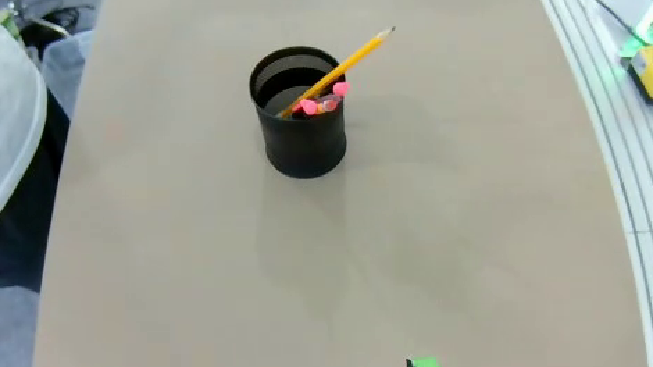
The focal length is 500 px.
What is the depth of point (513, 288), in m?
0.420
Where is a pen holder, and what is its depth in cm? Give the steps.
Position in the image: (303, 148)
Endpoints: (288, 47), (310, 176)
Apparent size = √((310 - 288)² + (176 - 47)²) = 131 px
Physical size ≈ 12.5 cm
Distance = focal length × physical size / apparent size = 500 × 12.5 / 131 = 47.7 cm
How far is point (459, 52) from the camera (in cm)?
52.1
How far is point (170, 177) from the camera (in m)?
0.520
